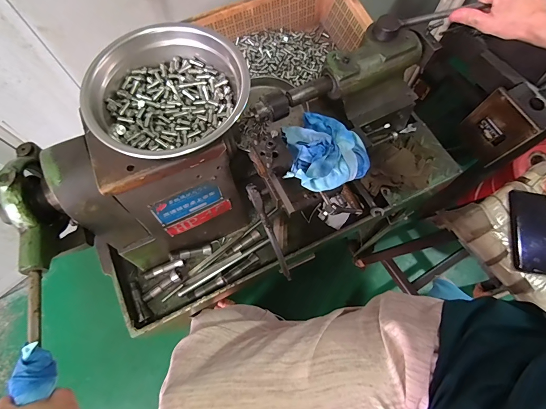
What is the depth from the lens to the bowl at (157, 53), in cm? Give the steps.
Edge pixels: (80, 91), (249, 91)
Actual size across the line of sight ~ 19.0 cm
Size in the image = 249 - 80 = 169 px
Focal length ~ 310 px
Depth = focal length * actual size / size in the image = 310 * 19.0 / 169 = 34.9 cm
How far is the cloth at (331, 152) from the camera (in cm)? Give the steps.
Edge pixels: (289, 151), (366, 151)
Actual size across the line of sight ~ 10.6 cm
Size in the image = 366 - 289 = 77 px
Depth = focal length * actual size / size in the image = 310 * 10.6 / 77 = 42.7 cm
